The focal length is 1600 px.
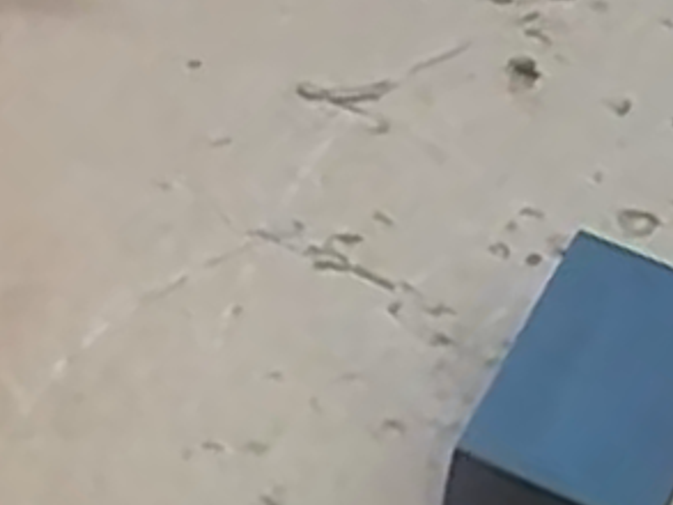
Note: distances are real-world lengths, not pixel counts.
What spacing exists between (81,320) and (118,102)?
51 mm

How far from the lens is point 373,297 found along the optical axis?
257mm

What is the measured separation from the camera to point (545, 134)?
0.935 feet

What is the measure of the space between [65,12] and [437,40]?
69mm

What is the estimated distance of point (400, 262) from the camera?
26.1cm

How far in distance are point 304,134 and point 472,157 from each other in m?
0.03

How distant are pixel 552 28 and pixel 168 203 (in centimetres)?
8.6

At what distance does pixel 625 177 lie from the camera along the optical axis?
278mm

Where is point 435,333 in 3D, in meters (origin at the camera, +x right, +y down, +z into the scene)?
(0.016, 0.013, 0.252)

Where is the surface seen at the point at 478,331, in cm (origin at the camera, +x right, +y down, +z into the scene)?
(2.3, 1.2, 25.2)

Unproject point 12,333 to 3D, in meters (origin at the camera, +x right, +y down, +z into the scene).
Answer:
(-0.049, 0.012, 0.246)

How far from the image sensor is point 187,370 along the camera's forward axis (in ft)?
0.80

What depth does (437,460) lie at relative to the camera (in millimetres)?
236

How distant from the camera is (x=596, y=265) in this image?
0.24 meters

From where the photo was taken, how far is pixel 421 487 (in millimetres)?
232

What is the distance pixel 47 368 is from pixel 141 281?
0.02 metres

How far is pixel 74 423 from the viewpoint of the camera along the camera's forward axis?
0.24m
